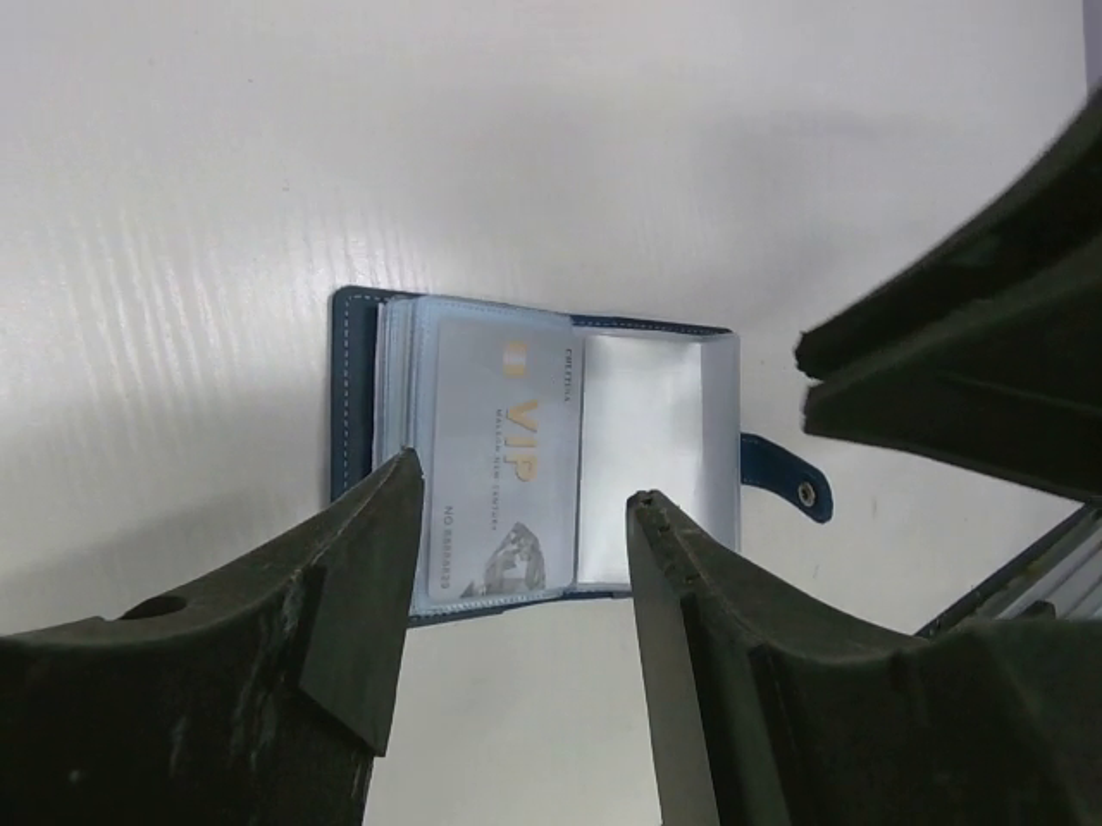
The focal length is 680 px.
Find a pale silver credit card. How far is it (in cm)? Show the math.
Position in the image: (503, 499)
Edges: (499, 595), (510, 321)
Apparent size = sqrt((510 - 499)^2 + (595 - 321)^2) = 274 px
Physical size ≈ 8.7 cm
Distance = focal length * physical size / apparent size = 680 * 8.7 / 274 = 21.6 cm
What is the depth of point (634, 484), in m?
0.260
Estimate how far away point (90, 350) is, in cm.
16.1
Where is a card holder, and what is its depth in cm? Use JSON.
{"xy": [656, 431], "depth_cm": 26.7}
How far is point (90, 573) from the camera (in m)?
0.161
